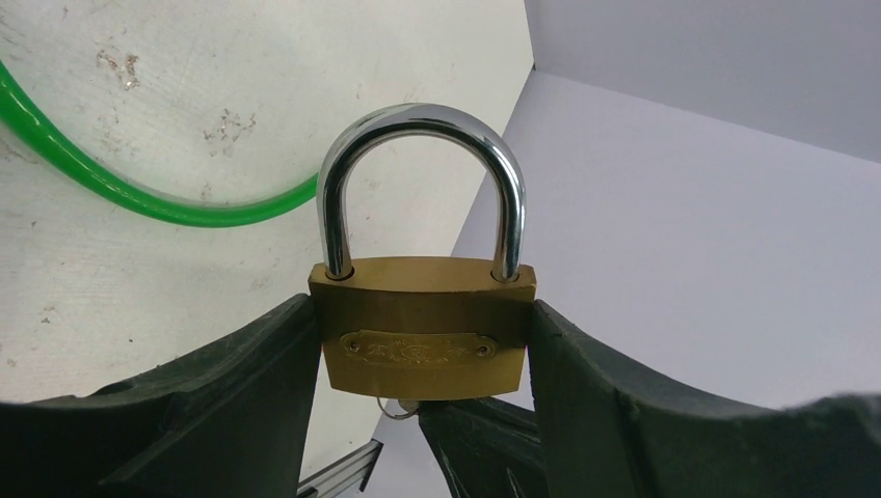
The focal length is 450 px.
Query: Edge to edge, how wide is the brass padlock? Measure in cm. Number only.
Result: 5.5
Query: In the actual world, the silver shackle at 405,119 is how far from the brass padlock at 423,316? Measure in cm. Number only.
Result: 5.3
Query: I'm trying to figure out if the silver shackle or the brass padlock is closer to the camera. Which?
Result: silver shackle
